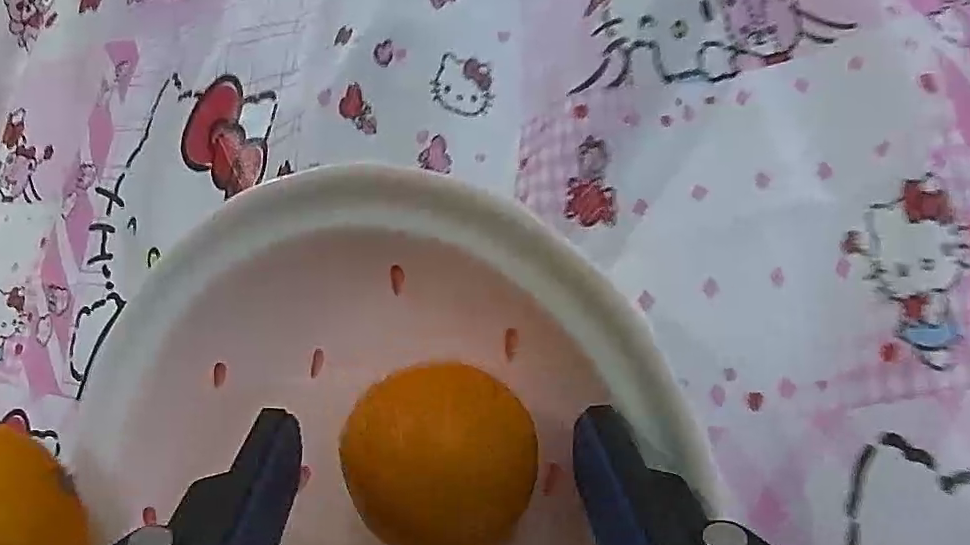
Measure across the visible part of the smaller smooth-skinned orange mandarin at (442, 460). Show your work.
Real span ≈ 4.2 cm
Edge pixels: (344, 477), (538, 444)
Span in pixels = √((538 − 344)² + (477 − 444)²) = 197 px
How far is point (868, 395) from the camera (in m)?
0.098
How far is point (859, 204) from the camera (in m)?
0.109
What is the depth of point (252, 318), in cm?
18.0
